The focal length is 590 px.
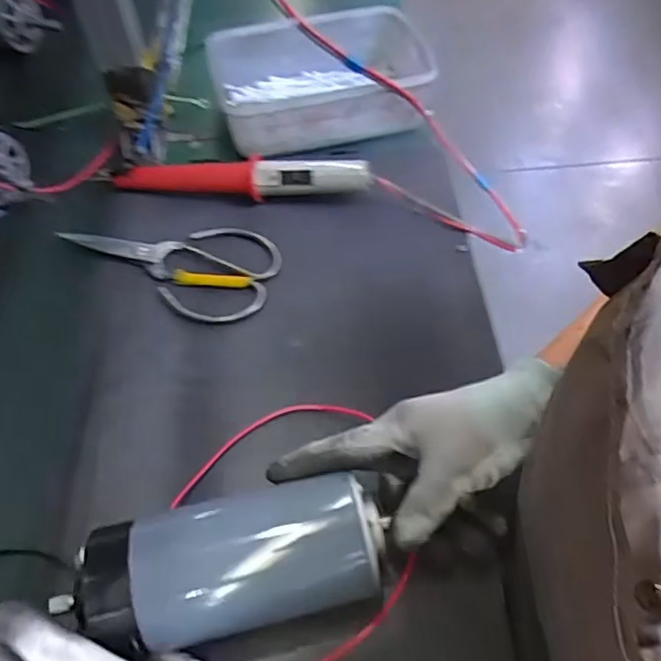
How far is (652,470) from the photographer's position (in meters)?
0.221

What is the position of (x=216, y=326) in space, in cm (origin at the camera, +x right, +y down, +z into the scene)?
(-9.7, -0.4, 50.3)

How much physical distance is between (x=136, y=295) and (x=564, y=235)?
150.8 cm

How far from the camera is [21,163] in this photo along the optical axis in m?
0.630

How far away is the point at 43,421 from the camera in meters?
0.451

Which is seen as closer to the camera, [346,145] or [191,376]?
[191,376]

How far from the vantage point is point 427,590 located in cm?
36.7

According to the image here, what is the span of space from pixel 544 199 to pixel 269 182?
1.421 meters

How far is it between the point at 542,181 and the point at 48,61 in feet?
4.713

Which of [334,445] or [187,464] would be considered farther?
[187,464]

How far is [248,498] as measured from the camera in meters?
0.349

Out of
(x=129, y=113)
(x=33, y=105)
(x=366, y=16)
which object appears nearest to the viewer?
(x=129, y=113)

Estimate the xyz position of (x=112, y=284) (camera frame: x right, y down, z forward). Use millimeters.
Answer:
(-198, -42, 535)

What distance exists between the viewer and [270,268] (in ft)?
1.757

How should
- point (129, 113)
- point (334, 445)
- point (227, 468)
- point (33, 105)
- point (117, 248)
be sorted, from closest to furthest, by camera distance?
point (334, 445) → point (227, 468) → point (117, 248) → point (129, 113) → point (33, 105)

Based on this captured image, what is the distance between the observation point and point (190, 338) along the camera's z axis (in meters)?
0.494

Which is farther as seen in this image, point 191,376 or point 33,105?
point 33,105

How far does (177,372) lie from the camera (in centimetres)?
47.5

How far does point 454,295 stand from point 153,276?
268 mm

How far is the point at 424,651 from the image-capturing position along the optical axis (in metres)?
0.353

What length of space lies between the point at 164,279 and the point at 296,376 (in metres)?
0.167

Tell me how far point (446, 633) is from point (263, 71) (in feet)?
2.087

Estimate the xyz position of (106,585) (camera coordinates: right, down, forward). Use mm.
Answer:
(-123, 140, 324)
